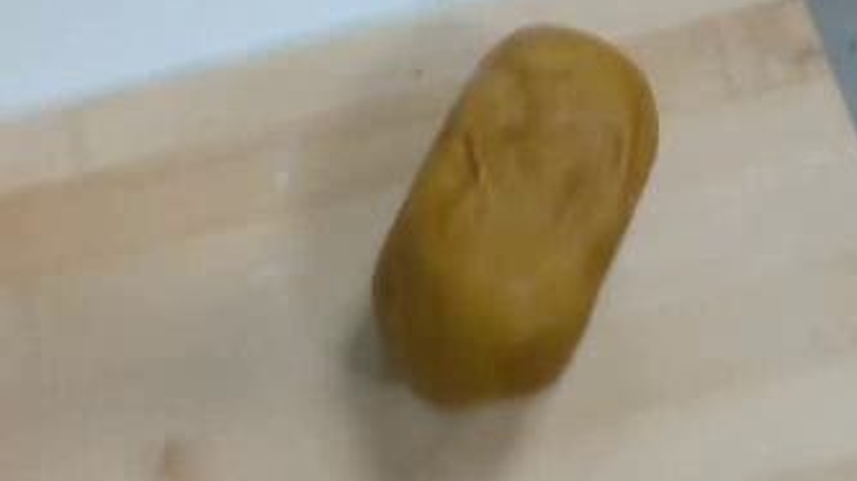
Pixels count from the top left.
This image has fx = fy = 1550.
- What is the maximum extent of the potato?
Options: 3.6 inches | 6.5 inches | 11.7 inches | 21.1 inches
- 3.6 inches
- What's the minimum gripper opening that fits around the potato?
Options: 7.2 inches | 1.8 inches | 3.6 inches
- 1.8 inches
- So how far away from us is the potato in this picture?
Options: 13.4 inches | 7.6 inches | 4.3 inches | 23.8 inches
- 13.4 inches
